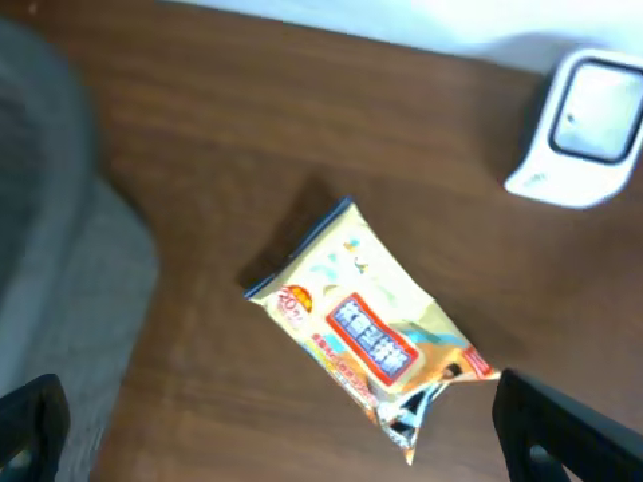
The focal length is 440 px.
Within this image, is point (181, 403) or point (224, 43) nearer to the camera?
point (181, 403)

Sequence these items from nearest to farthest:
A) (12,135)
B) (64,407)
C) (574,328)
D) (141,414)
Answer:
(64,407) < (12,135) < (141,414) < (574,328)

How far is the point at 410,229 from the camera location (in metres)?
0.459

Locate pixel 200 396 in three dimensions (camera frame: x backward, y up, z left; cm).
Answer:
(-42.1, -15.5, 12.1)

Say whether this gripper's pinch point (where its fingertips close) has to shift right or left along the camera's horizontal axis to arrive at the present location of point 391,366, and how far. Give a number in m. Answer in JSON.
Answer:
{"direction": "right", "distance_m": 0.072}

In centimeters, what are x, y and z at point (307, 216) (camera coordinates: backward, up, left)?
(-45.6, 2.6, 1.6)

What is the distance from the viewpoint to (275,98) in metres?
0.474

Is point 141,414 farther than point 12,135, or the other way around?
point 141,414

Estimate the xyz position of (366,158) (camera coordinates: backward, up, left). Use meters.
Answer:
(-0.469, 0.088, -0.046)

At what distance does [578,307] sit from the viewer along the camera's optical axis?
45.7cm

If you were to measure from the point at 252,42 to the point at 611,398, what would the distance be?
0.523m

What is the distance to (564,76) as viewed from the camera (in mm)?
402

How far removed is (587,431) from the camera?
0.072 meters

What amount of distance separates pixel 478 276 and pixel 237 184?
266mm

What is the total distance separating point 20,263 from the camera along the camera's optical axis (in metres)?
0.153

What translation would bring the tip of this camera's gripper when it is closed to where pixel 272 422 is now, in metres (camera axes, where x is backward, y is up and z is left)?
(-0.327, -0.144, 0.040)

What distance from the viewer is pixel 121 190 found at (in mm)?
449

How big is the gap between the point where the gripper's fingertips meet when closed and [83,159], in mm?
121

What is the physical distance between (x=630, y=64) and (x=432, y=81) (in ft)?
0.568

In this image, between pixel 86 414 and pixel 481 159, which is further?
pixel 481 159

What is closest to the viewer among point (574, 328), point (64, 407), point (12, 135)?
point (64, 407)

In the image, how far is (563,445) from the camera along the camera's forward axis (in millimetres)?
74

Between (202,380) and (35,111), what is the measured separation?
0.325 metres

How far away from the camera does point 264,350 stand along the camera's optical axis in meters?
0.432

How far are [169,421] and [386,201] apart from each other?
12.29 inches

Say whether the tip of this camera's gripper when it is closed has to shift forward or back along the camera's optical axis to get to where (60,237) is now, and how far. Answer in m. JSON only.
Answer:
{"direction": "forward", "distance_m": 0.059}

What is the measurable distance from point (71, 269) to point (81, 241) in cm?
1.2
